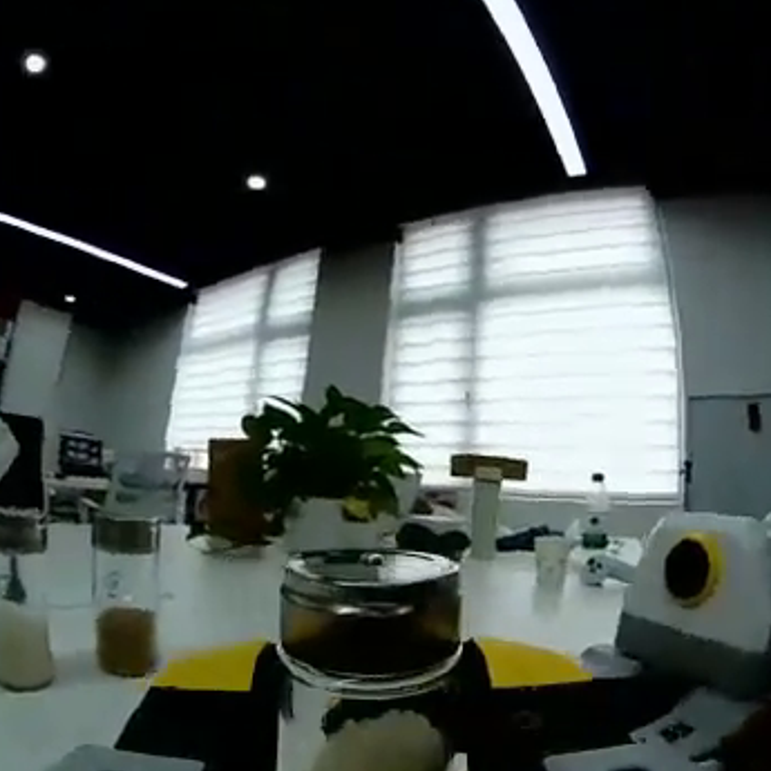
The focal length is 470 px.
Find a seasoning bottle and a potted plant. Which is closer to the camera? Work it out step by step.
Seasoning bottle: at (124, 541), depth ≈ 29.5 cm
Potted plant: at (327, 468), depth ≈ 96.5 cm
Comparison: 29.5 < 96.5
Closer: seasoning bottle
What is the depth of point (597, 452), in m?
2.19
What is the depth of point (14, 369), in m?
3.84
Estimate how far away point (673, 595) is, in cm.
14.1
